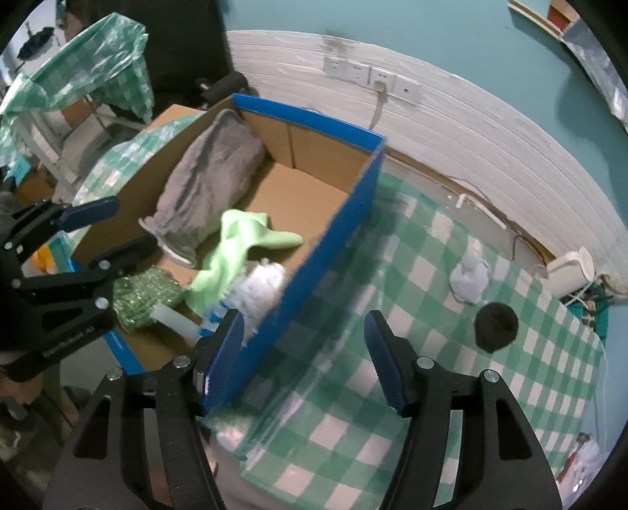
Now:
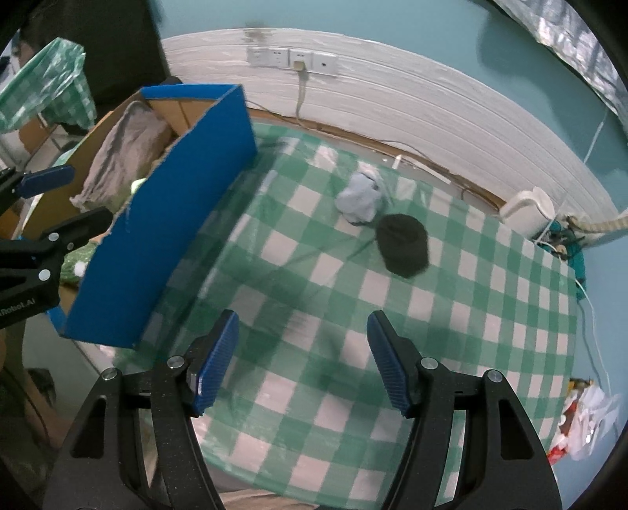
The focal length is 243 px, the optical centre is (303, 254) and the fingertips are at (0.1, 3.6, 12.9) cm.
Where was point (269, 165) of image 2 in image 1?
[389, 226]
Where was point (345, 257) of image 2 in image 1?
[450, 334]
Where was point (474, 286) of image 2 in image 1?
[531, 358]
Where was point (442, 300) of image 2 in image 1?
[508, 371]
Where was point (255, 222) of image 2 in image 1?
[379, 295]
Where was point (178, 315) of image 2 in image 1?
[291, 382]
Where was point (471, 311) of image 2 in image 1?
[524, 380]
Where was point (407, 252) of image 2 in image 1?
[499, 336]
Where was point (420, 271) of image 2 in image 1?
[500, 348]
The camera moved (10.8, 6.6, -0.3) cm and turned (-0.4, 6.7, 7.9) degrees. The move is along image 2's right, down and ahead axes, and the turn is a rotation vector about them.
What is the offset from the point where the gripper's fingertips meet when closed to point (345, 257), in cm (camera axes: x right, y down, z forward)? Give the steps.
Same point in image 1: (450, 334)
Lens distortion: too large to triangulate
Depth ≈ 26.0 cm
Right of the camera = (x - centre x) × depth / focal length = (345 - 303) × 26.0 / 243 = 4.5 cm
Down from the camera = (y - centre y) × depth / focal length = (257 - 254) × 26.0 / 243 = 0.3 cm
From the fingertips = (right, down, depth) - fingertips = (4.5, 0.3, 26.0) - (0.1, 3.6, 12.9) = (4.4, -3.3, 13.1) cm
Between the fingers? no
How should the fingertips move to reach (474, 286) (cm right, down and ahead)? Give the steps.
Same point in image 1: (531, 358)
Lens distortion: too large to triangulate
Depth ≈ 25.1 cm
Right of the camera ≈ 21.7 cm
Down from the camera ≈ 4.1 cm
From the fingertips = (right, down, depth) - fingertips = (21.7, 4.1, 25.1) - (0.1, 3.6, 12.9) = (21.6, 0.5, 12.2) cm
Between the fingers? no
